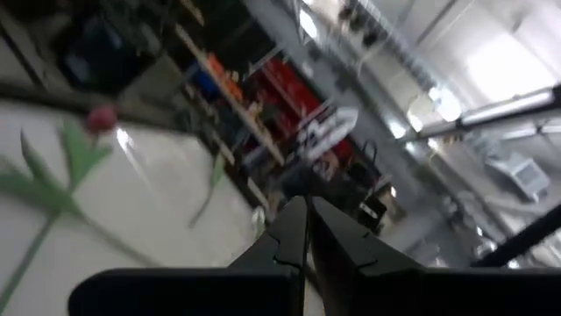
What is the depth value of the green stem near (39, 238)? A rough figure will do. Maybe 247 mm.
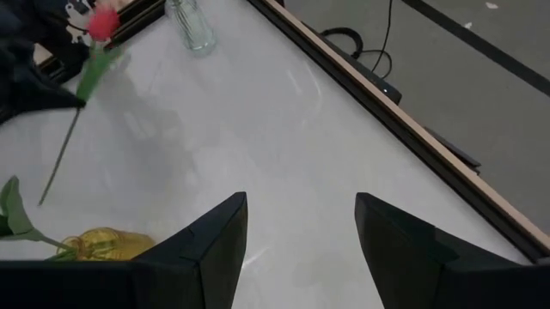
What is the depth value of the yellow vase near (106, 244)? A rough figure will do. Maybe 351 mm.
